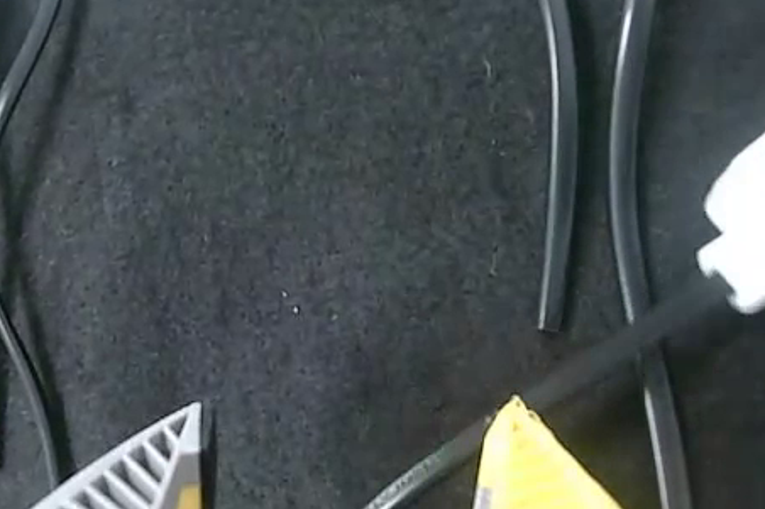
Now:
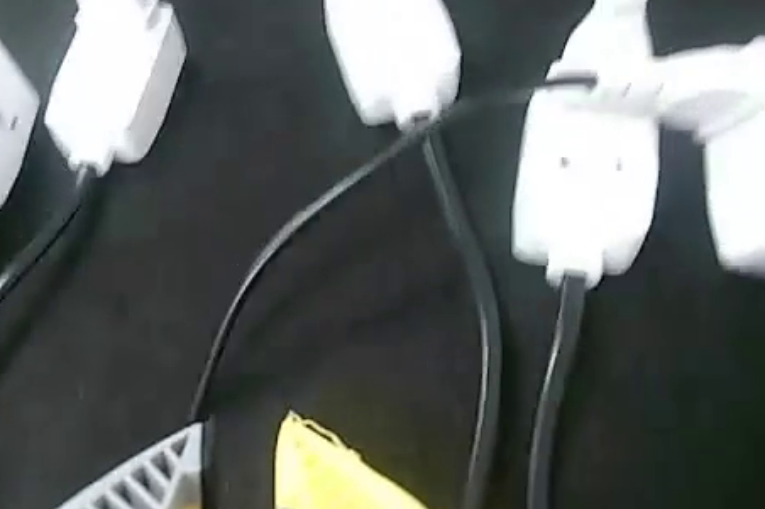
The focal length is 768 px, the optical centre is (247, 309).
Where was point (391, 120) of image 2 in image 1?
out of view
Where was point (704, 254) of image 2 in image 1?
out of view
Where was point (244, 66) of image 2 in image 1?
out of view
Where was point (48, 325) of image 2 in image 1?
[64, 140]
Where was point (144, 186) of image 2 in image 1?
out of view
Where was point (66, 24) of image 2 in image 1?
out of view
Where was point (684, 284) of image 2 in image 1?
out of view
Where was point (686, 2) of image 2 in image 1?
out of view
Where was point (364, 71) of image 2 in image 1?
out of view
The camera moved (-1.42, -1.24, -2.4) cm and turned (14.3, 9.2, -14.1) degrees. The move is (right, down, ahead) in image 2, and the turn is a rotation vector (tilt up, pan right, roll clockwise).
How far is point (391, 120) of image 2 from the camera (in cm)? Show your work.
Match in image 1: out of view, so can't triangulate
Depth ≈ 22.1 cm
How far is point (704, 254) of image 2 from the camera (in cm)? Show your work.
Match in image 1: out of view, so can't triangulate
Depth ≈ 18.9 cm
